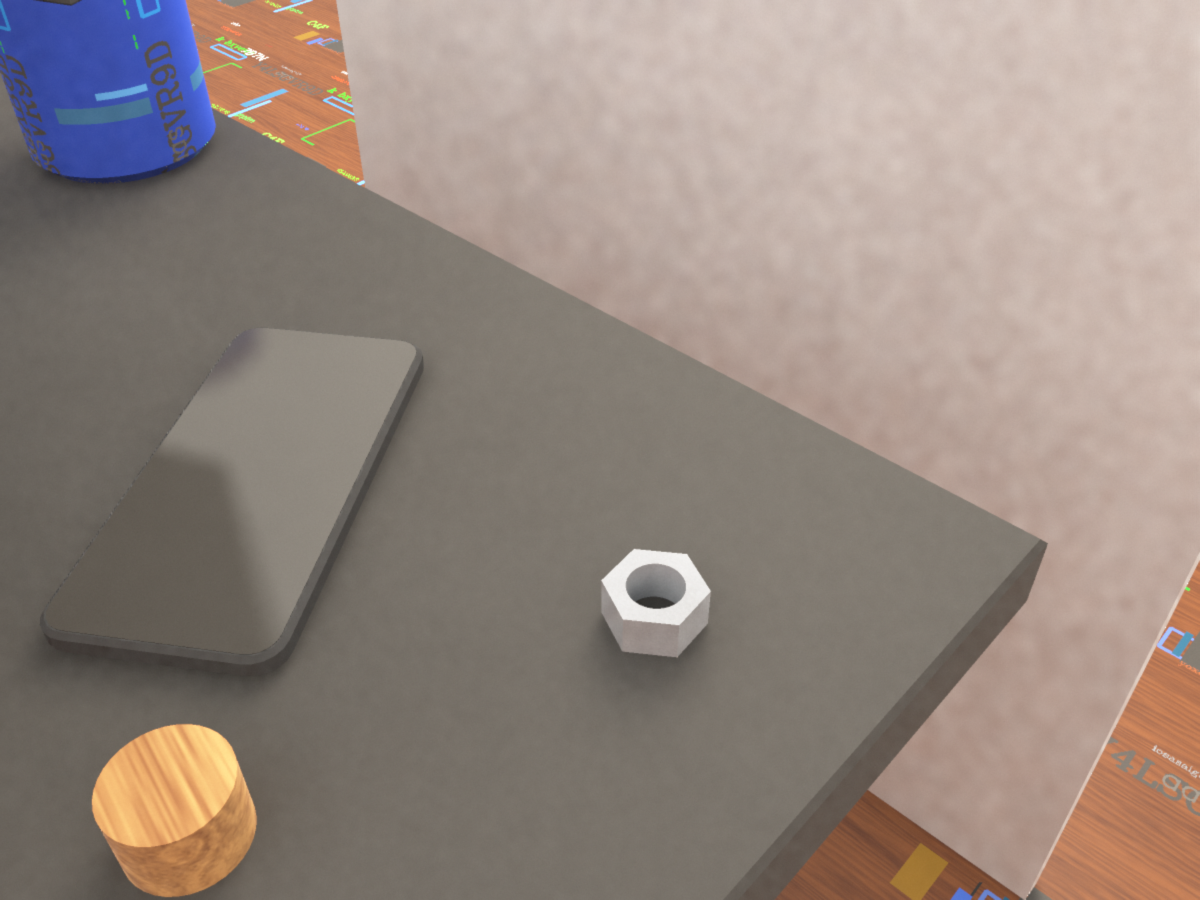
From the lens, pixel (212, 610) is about 0.304 m away.
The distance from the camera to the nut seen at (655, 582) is 0.314 m.
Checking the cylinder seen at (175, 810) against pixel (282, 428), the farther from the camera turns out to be pixel (282, 428).
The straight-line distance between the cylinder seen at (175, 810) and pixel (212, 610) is 0.071 m.
